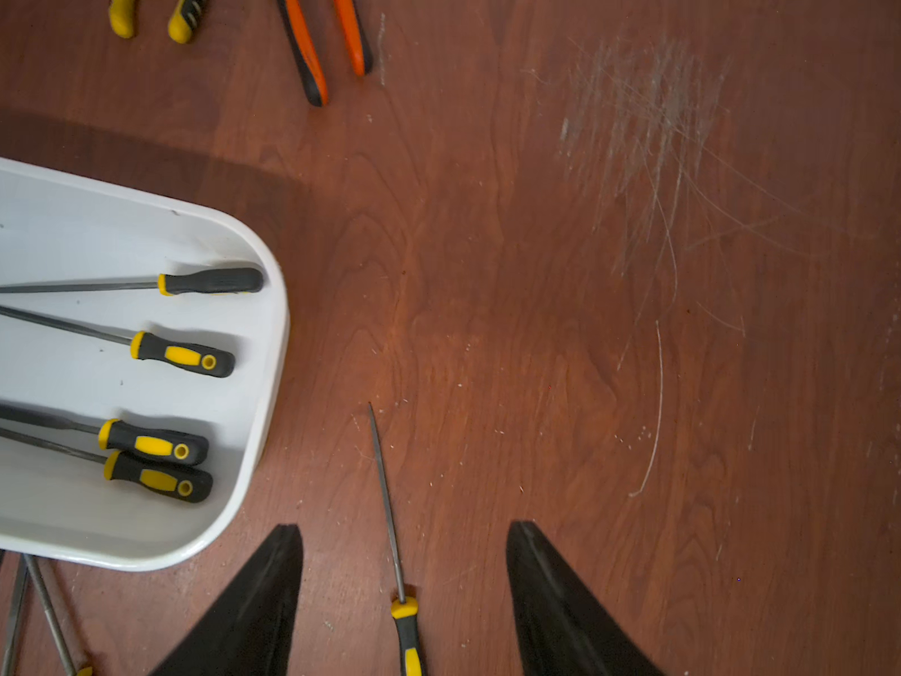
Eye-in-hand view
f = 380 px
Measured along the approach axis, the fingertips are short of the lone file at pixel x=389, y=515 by 11 cm.
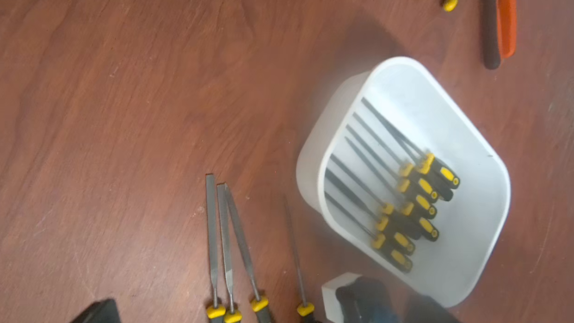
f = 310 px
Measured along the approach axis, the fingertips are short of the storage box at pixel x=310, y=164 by 17 cm.
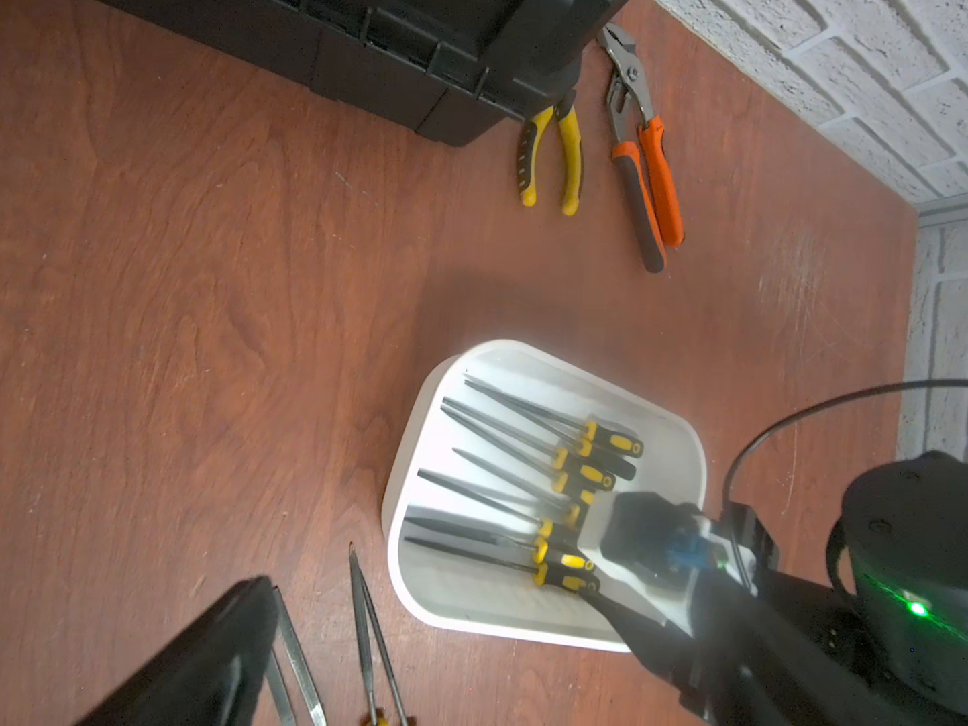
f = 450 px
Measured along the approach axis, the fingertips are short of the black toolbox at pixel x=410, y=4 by 18 cm.
